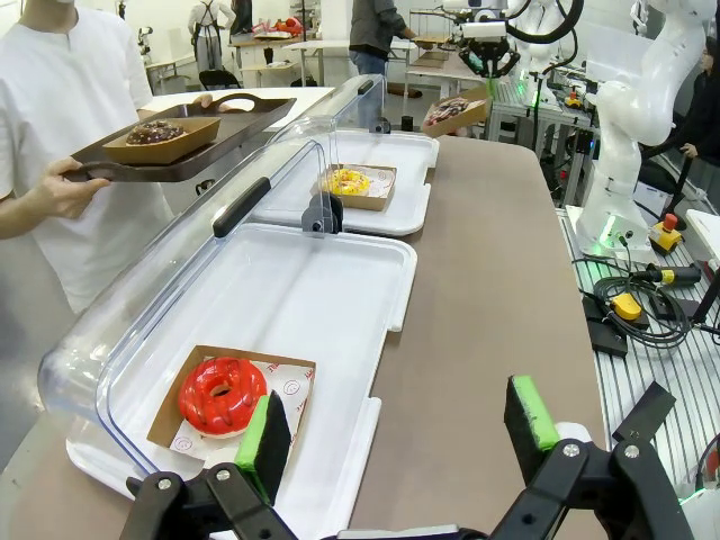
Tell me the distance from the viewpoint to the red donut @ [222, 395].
approximately 0.383 metres
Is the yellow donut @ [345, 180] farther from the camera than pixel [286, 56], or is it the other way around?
pixel [286, 56]
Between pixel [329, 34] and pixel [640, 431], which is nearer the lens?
pixel [640, 431]
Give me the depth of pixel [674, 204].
approximately 1.871 metres
